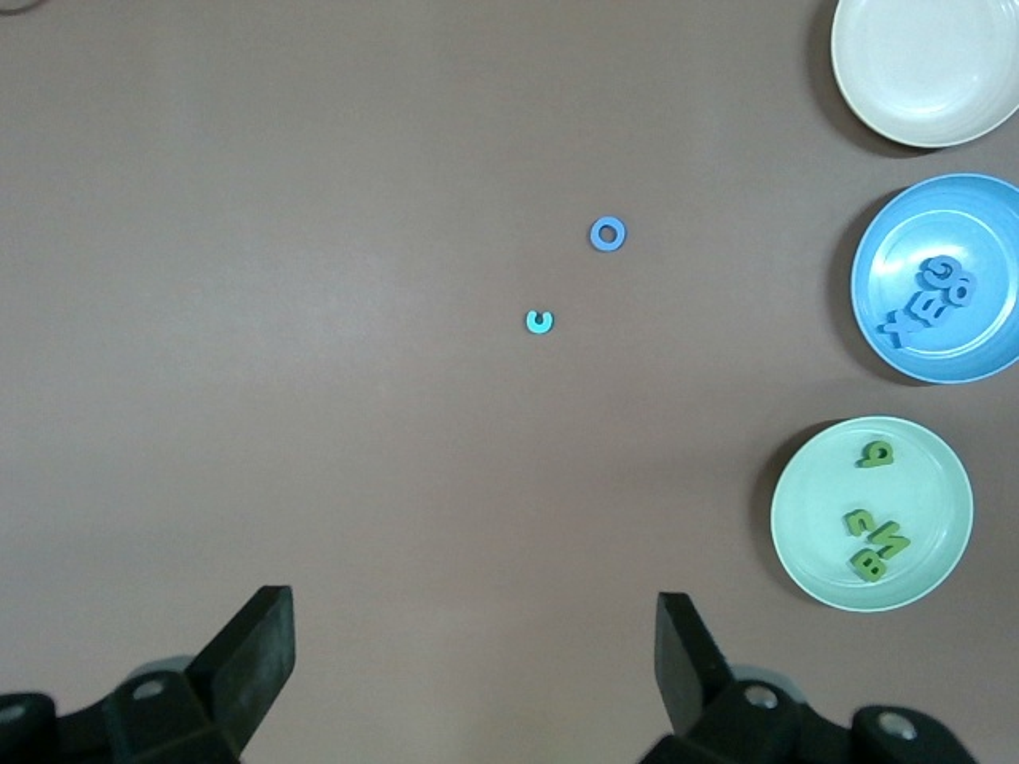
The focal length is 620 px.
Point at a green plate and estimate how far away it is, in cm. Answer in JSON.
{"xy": [871, 505], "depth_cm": 62.1}
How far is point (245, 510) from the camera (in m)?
0.644
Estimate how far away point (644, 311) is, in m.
0.615
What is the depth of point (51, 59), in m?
0.606
